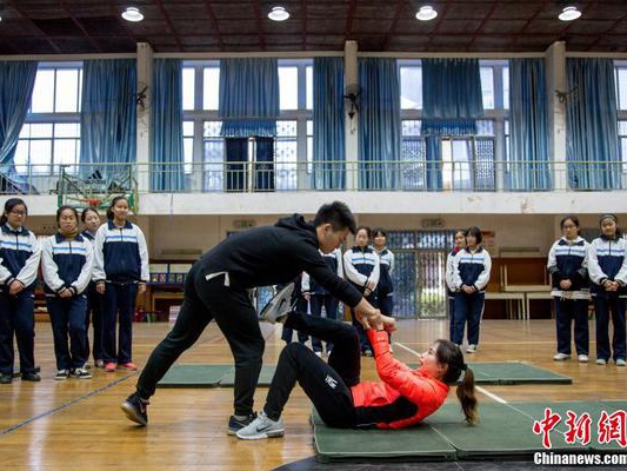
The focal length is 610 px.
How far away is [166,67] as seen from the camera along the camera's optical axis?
49.4 ft

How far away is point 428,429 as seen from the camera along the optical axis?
9.36ft

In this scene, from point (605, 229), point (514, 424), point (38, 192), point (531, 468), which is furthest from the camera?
point (38, 192)

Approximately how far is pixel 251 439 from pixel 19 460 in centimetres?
95

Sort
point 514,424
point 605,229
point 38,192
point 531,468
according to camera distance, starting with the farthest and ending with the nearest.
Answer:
point 38,192 > point 605,229 > point 514,424 > point 531,468

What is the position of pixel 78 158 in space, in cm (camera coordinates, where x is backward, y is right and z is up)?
(-1531, -588, 193)

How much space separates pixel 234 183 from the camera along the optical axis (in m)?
15.1

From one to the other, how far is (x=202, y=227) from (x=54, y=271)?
1071 centimetres

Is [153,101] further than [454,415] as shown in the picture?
Yes

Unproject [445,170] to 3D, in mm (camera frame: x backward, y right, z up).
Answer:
(-14789, 3172, 1572)

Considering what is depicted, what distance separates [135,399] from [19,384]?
1944 millimetres

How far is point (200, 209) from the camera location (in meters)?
13.3

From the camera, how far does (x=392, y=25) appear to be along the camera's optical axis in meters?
13.5

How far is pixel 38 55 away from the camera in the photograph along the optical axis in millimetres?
15077

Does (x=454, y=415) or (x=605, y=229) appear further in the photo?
(x=605, y=229)

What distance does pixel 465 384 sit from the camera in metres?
2.77

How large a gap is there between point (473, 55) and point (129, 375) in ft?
42.0

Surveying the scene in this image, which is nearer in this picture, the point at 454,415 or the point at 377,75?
the point at 454,415

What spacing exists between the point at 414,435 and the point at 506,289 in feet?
41.8

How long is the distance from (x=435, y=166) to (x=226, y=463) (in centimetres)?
1320

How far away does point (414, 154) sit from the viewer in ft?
49.9

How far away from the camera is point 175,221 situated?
50.6 ft

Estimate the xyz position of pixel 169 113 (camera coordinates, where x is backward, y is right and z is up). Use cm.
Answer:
(-1487, -348, 295)
